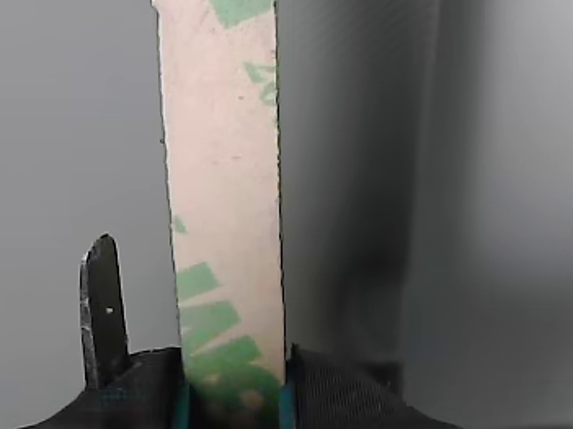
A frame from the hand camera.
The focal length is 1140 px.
(1) Need depth of the spot at [456, 98] from the camera. Reply in plain English.
Solution: It's roughly 20.7 centimetres from the lens.
(2) How far is the spot at [457, 292] from where the picture was taken? Reply in plain English.
Solution: I'd say 22.8 centimetres.
(3) What's the depth to the spot at [495, 310]? Reply in plain English.
Solution: Its depth is about 23.0 centimetres.
(4) Where along the depth axis is the spot at [18, 147], counting from the camera? Reply in plain English.
Solution: That's 17.1 centimetres.
(5) Compute the depth of the spot at [554, 359] in camera coordinates. Reply in plain English.
Solution: I'd say 23.4 centimetres.
